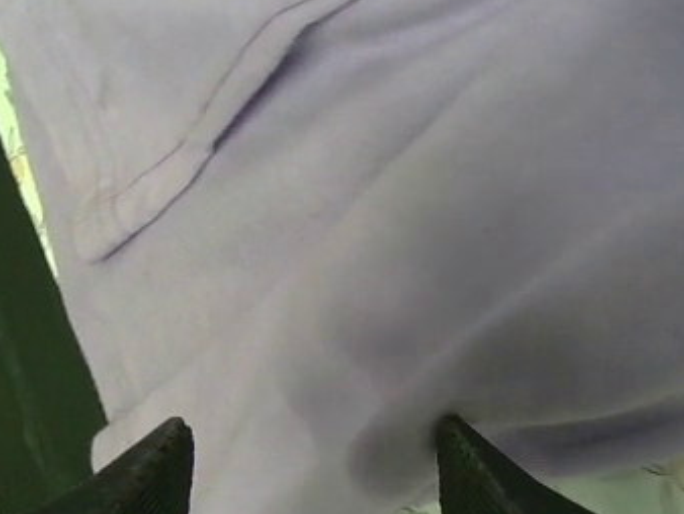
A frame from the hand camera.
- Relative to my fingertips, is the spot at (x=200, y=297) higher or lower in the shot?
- Higher
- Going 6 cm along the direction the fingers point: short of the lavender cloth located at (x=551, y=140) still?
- No
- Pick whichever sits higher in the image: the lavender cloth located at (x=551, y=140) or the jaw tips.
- The lavender cloth located at (x=551, y=140)
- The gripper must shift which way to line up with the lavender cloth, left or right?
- Right
